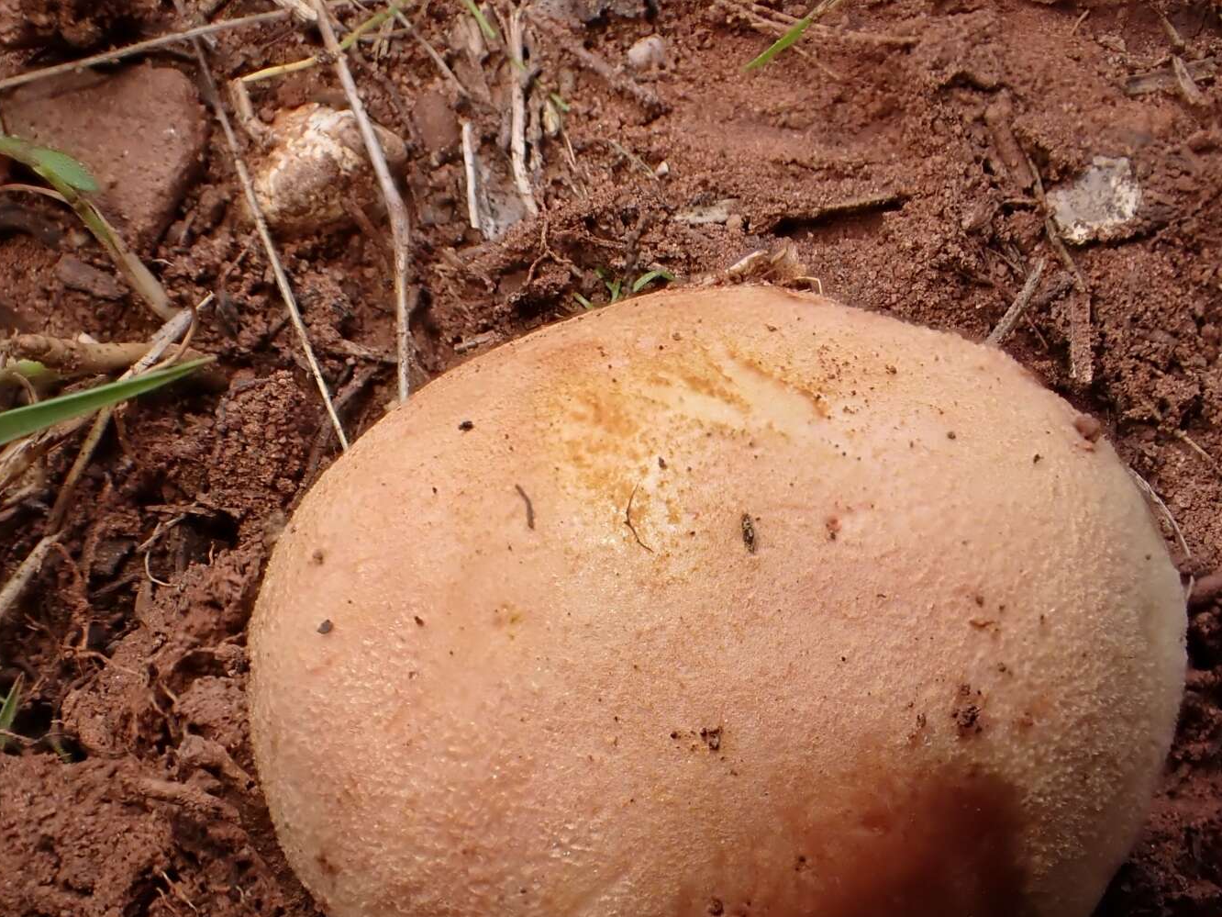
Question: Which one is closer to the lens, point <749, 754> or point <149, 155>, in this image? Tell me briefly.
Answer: Looks like point <749, 754>.

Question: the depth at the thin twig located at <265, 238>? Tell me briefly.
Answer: Estimated at 76 millimeters.

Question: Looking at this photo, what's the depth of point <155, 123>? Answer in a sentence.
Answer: That's 77 millimeters.

